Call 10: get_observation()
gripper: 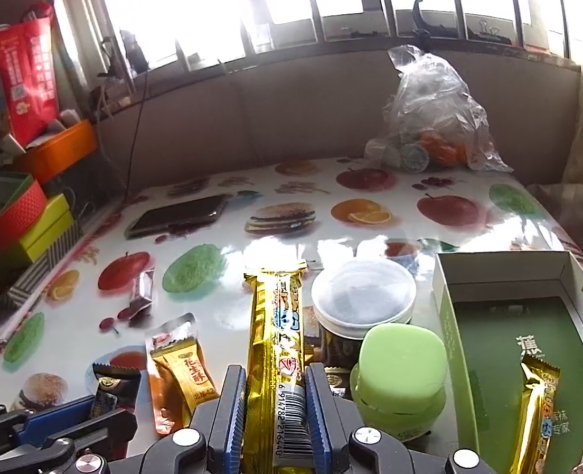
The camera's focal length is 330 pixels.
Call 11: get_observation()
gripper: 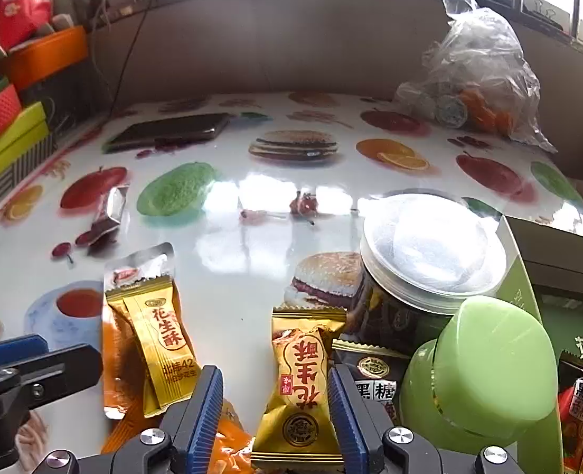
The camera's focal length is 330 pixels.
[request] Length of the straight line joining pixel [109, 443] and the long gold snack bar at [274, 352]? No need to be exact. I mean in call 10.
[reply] 9 centimetres
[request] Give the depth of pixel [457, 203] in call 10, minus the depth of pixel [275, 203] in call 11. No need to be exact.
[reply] 13 centimetres
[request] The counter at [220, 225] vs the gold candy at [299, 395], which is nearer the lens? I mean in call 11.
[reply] The gold candy
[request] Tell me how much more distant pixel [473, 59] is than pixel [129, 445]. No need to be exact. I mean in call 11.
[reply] 27 centimetres
